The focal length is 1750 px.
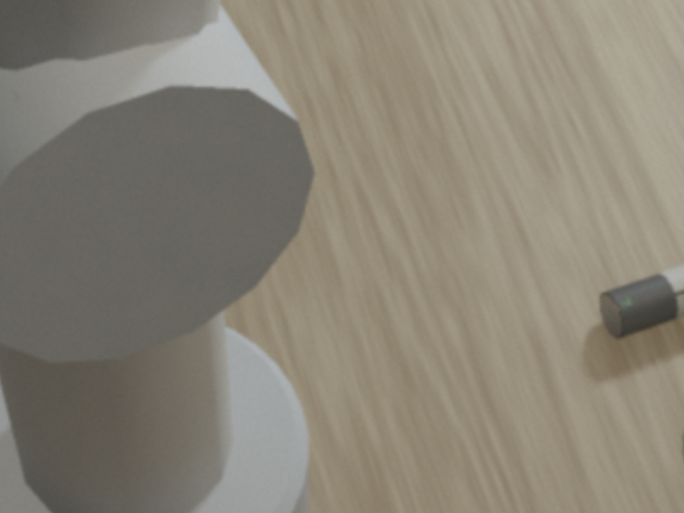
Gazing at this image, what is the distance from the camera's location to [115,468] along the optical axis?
527mm

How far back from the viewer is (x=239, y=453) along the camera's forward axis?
57.5 cm

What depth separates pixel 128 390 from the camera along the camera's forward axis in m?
0.50

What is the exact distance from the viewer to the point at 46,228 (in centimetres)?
41.2

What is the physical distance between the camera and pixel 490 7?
76.9cm

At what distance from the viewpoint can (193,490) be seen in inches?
21.80

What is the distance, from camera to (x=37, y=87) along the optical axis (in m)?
0.40
